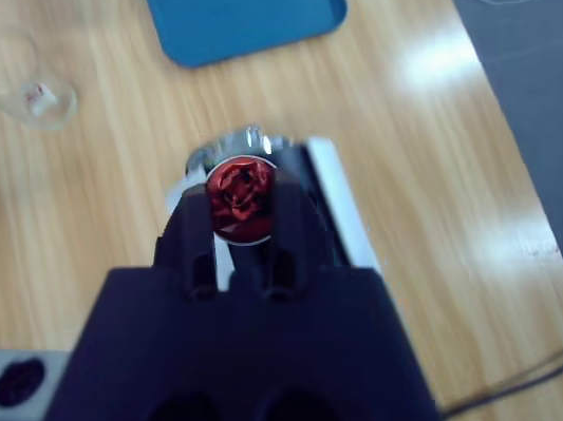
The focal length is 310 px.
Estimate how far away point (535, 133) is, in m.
1.25
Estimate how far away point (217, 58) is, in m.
0.39
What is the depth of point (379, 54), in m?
0.40
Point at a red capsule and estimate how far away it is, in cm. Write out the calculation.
Position in the image: (242, 192)
Endpoints: (240, 156), (240, 244)
Size in pixels = 244 - 156 = 88 px
Physical size ≈ 3.2 cm
Depth = focal length × physical size / size in pixels = 310 × 3.2 / 88 = 11.3 cm
